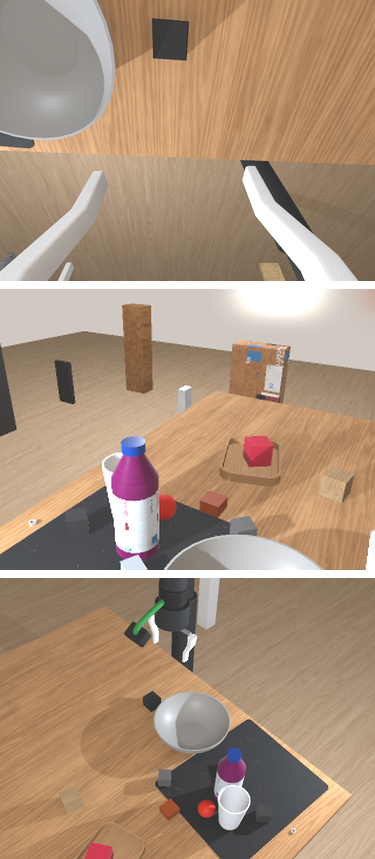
Prompt: What's the camera depth reading for the bowl seen at 53,67?
Response: I'd say 22.2 cm.

Prompt: Find the real distance, not the image one, between the bowl seen at 53,67 and point 364,232.
Response: Estimated: 283.1 cm.

Prompt: What's the range from the camera to point 279,75?
Response: 24.0 cm or so.

Prompt: What's the depth to the cube seen at 170,39?
Response: Roughly 18.3 cm from the viewpoint.

Prompt: Tell me which of point 208,90 and point 240,175 sits nearer to the lens.
Response: That would be point 208,90.

Prompt: Next: point 116,61 or point 364,232, which is closer to the camera?
Response: Point 116,61 sits closer.

